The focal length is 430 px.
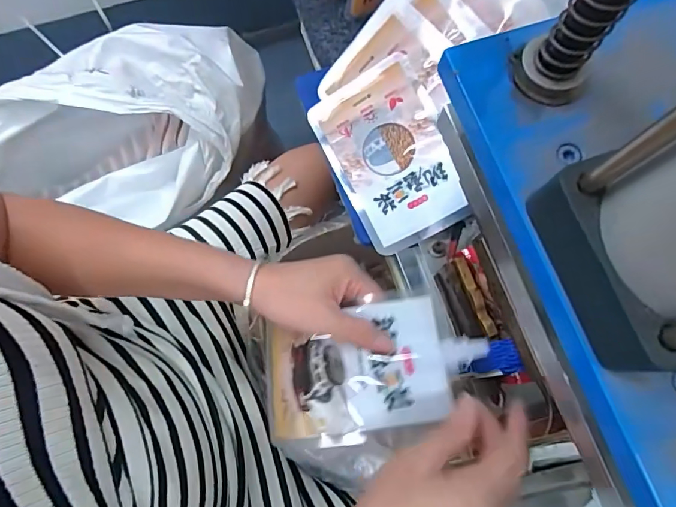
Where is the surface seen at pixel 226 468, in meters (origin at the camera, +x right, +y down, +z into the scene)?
(-0.110, 0.213, 0.421)

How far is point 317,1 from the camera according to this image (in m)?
0.502

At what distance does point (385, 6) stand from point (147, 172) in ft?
1.584

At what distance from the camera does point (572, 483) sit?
35.2 cm

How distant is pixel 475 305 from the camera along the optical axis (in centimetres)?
35.9

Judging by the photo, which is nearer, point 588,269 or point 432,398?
point 588,269

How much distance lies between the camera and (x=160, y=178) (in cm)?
72.0

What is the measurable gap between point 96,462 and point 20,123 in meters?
0.629

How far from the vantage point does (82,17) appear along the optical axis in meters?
1.022

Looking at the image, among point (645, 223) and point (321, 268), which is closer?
point (645, 223)

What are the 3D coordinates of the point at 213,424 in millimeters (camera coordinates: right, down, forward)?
(-126, 172, 428)

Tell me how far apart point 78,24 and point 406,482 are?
4.094ft

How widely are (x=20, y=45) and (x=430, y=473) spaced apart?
1286 millimetres

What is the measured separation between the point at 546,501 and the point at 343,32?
49.6 cm

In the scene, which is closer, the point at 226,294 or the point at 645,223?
the point at 645,223

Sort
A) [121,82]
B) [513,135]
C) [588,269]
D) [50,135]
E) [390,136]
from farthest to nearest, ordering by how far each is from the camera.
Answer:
[50,135], [121,82], [390,136], [513,135], [588,269]

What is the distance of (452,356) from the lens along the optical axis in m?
0.323

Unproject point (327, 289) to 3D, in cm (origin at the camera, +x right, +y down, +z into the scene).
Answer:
(-0.8, 2.7, 31.8)

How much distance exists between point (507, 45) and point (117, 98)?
0.572 metres

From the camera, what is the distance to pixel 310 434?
33.6 cm

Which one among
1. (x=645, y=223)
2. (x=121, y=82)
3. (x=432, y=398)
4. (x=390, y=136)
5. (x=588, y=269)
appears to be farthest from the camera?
(x=121, y=82)

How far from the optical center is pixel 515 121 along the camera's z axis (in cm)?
19.7

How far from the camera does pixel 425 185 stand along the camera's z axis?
0.403m
